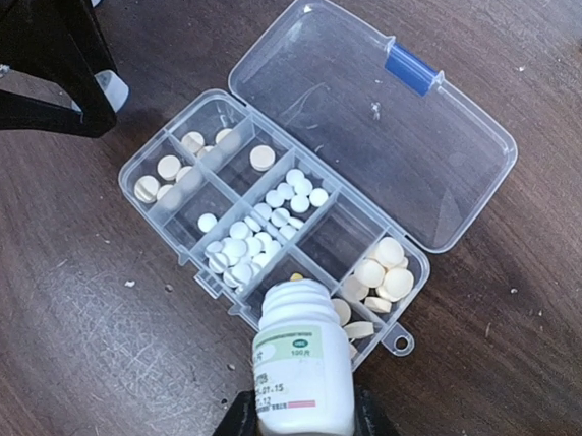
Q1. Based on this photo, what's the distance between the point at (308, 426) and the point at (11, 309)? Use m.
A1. It comes to 0.166 m.

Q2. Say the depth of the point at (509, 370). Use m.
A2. It's roughly 0.133 m from the lens.

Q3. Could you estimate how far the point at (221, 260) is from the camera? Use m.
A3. Its depth is about 0.139 m.

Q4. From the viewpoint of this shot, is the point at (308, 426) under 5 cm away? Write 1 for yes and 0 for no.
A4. 0

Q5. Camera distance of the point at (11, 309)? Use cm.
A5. It's roughly 13.6 cm from the lens.

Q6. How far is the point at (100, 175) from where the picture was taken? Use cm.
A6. Approximately 15.7 cm.

